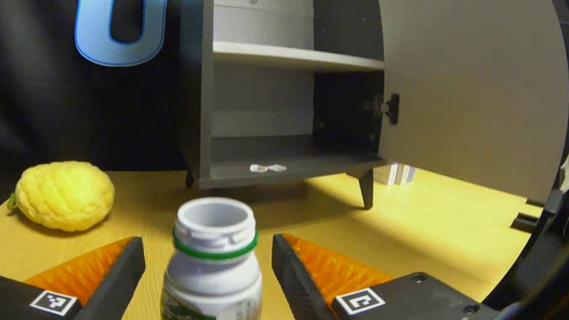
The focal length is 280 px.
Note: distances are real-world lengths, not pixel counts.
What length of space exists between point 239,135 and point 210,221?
527 mm

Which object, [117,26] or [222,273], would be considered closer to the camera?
[222,273]

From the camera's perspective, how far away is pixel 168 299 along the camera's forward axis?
0.351 feet

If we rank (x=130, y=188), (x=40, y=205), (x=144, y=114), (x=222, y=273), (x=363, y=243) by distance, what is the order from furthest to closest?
1. (x=144, y=114)
2. (x=130, y=188)
3. (x=363, y=243)
4. (x=40, y=205)
5. (x=222, y=273)

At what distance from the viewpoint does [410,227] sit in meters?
0.49

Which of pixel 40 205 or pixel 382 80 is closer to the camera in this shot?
pixel 40 205

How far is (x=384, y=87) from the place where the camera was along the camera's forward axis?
1.583 ft

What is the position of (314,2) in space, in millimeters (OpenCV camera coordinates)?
(113, -480, 628)

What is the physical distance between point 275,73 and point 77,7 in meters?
0.60

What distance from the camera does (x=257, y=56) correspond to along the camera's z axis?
13.99 inches

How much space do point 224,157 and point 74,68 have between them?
0.52m

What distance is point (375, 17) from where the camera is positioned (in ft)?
1.52

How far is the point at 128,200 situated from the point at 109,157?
0.26 metres

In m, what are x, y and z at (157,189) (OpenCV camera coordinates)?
(-0.288, 0.086, 0.573)

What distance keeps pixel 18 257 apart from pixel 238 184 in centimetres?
35.4

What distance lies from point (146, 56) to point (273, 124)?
1.358 ft

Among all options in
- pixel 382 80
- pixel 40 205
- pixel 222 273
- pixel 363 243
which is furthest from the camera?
pixel 382 80

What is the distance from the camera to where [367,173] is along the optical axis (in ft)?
1.75

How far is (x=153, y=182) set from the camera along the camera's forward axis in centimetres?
60.6

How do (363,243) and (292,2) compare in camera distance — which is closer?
(363,243)

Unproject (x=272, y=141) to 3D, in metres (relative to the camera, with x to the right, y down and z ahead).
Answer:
(-0.027, -0.049, 0.622)

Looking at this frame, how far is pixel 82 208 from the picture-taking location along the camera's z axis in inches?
12.31

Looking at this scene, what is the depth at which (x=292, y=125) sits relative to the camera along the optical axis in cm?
69.9
